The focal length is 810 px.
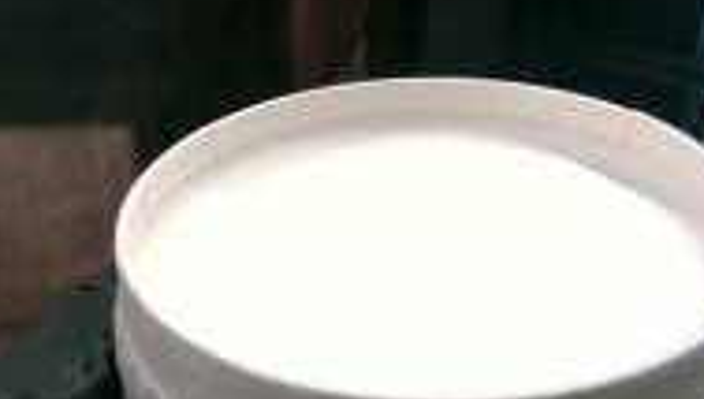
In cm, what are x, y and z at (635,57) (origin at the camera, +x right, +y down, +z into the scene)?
(45.3, -22.4, 131.6)

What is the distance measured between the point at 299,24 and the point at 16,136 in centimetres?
46.8

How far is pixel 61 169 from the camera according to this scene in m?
1.213

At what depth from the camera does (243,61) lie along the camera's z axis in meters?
1.296

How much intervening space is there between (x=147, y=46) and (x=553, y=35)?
712 mm

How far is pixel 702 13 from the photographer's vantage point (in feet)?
4.204

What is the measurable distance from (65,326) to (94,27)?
116.6 centimetres

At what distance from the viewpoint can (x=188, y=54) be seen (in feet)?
4.084

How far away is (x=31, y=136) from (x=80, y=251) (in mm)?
200

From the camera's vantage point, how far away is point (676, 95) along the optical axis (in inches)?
51.07

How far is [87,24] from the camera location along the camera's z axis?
116.0 cm

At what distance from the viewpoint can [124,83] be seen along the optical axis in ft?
3.981

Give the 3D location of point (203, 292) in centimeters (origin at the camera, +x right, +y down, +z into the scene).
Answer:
(-1.3, 0.8, 6.9)

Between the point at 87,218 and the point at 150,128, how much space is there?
0.558ft

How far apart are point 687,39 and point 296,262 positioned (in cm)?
137.4

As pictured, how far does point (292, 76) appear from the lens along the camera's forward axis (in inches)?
53.40

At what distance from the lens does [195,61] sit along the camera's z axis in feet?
4.115

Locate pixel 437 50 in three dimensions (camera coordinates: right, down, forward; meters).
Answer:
(0.151, -0.260, 1.456)
